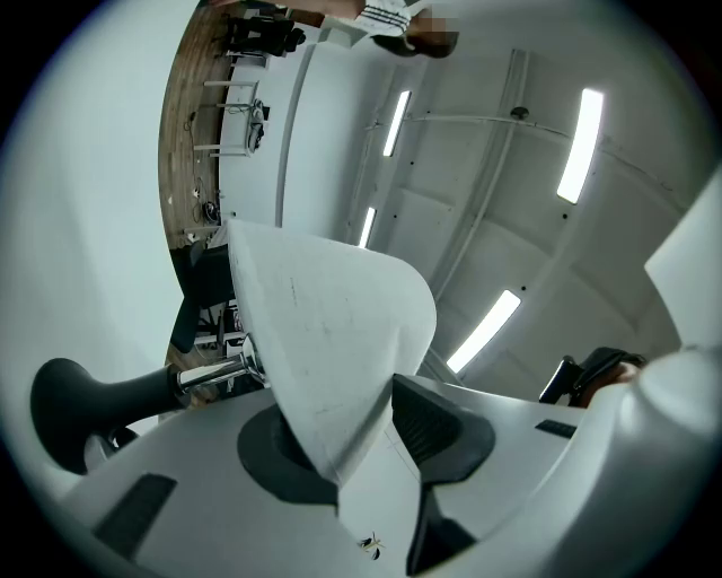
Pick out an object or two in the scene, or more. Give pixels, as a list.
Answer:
- shade (328,329)

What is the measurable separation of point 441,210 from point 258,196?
351.3cm

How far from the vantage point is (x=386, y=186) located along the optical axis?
9.896 feet

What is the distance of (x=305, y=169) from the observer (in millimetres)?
3030

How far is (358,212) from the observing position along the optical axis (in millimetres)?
3775

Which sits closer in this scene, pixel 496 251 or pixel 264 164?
pixel 496 251

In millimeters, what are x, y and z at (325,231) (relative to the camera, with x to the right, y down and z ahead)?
(-945, -1497, 4127)

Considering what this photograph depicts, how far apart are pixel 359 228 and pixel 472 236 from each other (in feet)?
8.439

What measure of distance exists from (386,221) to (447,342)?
102.53 inches

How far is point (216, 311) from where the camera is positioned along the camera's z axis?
2017 mm

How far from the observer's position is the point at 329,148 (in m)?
2.945

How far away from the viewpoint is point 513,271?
1.806 metres

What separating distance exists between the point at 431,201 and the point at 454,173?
1.898 ft

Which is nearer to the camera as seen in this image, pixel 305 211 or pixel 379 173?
pixel 379 173

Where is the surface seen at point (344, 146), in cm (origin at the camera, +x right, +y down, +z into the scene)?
(-39.5, -314.2, 303.1)

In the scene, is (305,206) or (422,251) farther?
(305,206)

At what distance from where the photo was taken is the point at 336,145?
2.948m

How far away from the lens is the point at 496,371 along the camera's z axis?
2.021 meters
